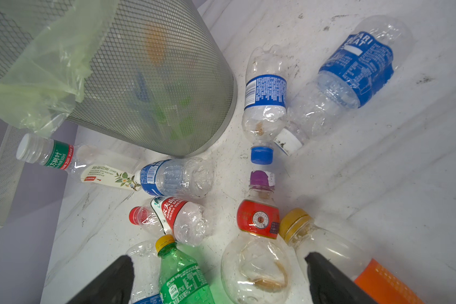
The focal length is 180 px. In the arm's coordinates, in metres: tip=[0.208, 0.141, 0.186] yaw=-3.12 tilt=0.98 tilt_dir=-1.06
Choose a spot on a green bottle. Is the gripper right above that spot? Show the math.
Green bottle: pixel (187, 297)
Going straight down, the gripper lands at: (287, 245)
Offset right in the image ~ -0.123 m
Offset up in the image ~ -0.058 m
Image right, in the arm's axes = (cos(yaw), sin(yaw)) = (cos(-3.12), sin(-3.12)) = (-1.000, -0.022)
Image up, in the arm's axes = (-sin(yaw), cos(yaw)) = (0.022, -1.000)
Move = offset right * image right + offset up * image up = -0.123 * (-1.000, -0.022) + (-0.058) * (0.022, -1.000) = (0.122, 0.061) m
New position = tip + move = (0.208, 0.141) + (0.122, 0.061) = (0.330, 0.202) m
Distance to move = sqrt(0.122**2 + 0.061**2) = 0.136 m
Lined up (within 0.02 m)? 0.136 >= 0.02, so no
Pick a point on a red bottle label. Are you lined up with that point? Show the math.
Red bottle label: pixel (257, 215)
Going straight down, the gripper lands at: (287, 245)
Offset right in the image ~ -0.023 m
Offset up in the image ~ 0.029 m
Image right, in the arm's axes = (cos(yaw), sin(yaw)) = (cos(-3.12), sin(-3.12)) = (-1.000, -0.022)
Image up, in the arm's axes = (-sin(yaw), cos(yaw)) = (0.022, -1.000)
Move = offset right * image right + offset up * image up = -0.023 * (-1.000, -0.022) + 0.029 * (0.022, -1.000) = (0.024, -0.028) m
New position = tip + move = (0.208, 0.141) + (0.024, -0.028) = (0.232, 0.113) m
Distance to move = sqrt(0.024**2 + (-0.028)**2) = 0.037 m
Lined up (within 0.02 m)? 0.037 >= 0.02, so no
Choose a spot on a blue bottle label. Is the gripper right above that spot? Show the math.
Blue bottle label: pixel (361, 60)
Going straight down, the gripper lands at: (287, 245)
Offset right in the image ~ 0.103 m
Offset up in the image ~ 0.167 m
Image right, in the arm's axes = (cos(yaw), sin(yaw)) = (cos(-3.12), sin(-3.12)) = (-1.000, -0.022)
Image up, in the arm's axes = (-sin(yaw), cos(yaw)) = (0.022, -1.000)
Move = offset right * image right + offset up * image up = 0.103 * (-1.000, -0.022) + 0.167 * (0.022, -1.000) = (-0.099, -0.169) m
New position = tip + move = (0.208, 0.141) + (-0.099, -0.169) = (0.109, -0.028) m
Distance to move = sqrt((-0.099)**2 + (-0.169)**2) = 0.196 m
Lined up (within 0.02 m)? 0.196 >= 0.02, so no
